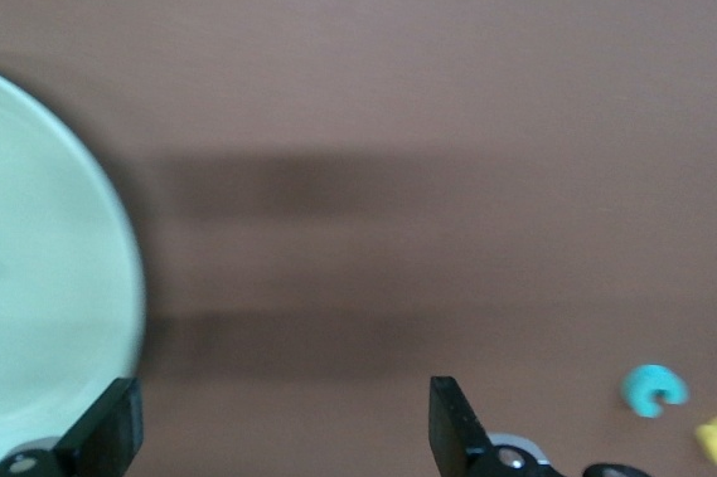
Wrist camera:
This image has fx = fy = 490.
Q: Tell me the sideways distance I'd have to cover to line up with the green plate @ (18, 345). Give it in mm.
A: Left 127 mm.
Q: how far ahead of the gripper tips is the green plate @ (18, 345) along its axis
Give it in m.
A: ~0.057 m.
